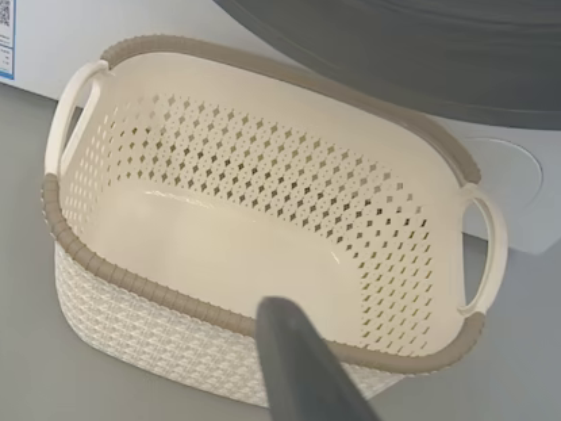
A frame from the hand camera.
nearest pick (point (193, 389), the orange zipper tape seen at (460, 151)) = Not visible.
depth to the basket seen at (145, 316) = 35 centimeters.
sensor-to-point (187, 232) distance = 53 centimeters.
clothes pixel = Not in view.
